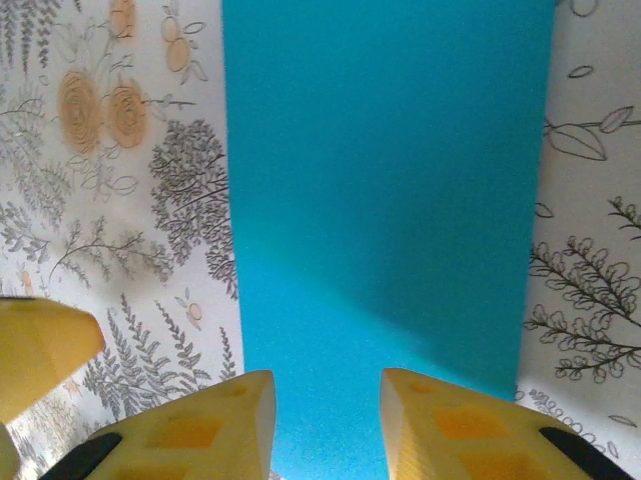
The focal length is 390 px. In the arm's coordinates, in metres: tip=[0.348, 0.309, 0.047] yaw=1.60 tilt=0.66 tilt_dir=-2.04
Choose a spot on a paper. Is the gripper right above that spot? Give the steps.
Paper: pixel (391, 180)
Where the gripper would land: (385, 343)
Gap right in the image: about 0.002 m
Gap up in the image: about 0.049 m
Image right, in the arm's axes = (cos(yaw), sin(yaw)) = (cos(1.60), sin(1.60)) = (-0.029, 1.000)
Image up, in the arm's axes = (-sin(yaw), cos(yaw)) = (-1.000, -0.029)
Move = gap right * image right + gap up * image up = 0.002 * (-0.029, 1.000) + 0.049 * (-1.000, -0.029) = (-0.049, 0.001) m
Goal = tip + move = (0.348, 0.309) + (-0.049, 0.001) = (0.299, 0.310) m
Length of the move = sqrt((-0.049)^2 + 0.001^2) = 0.049 m
Lined up (within 0.02 m)? 0.049 >= 0.02, so no
